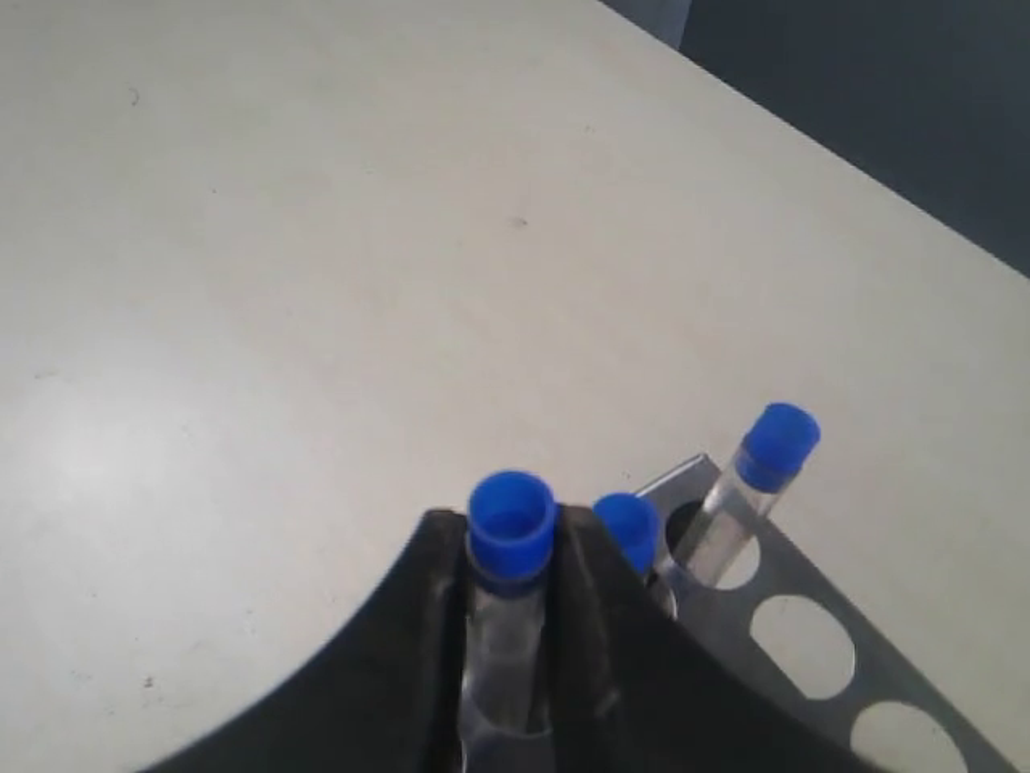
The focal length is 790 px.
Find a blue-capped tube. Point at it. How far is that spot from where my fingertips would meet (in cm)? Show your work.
Where the fingertips would meet: at (509, 564), depth ≈ 12.0 cm
Blue-capped tube: at (770, 458), depth ≈ 15.5 cm
Ahead = object depth - fingertip depth = 15.5 - 12.0 = 3.5 cm
Right of the fingertips ≈ 5.1 cm
Down from the fingertips ≈ -1.1 cm
Distance = √(ahead² + right² + down²) = √(3.5² + 5.1² + (-1.1)²) = 6.3 cm
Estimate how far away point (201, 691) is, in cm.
22.1
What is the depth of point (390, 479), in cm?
27.4
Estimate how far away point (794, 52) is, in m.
0.816
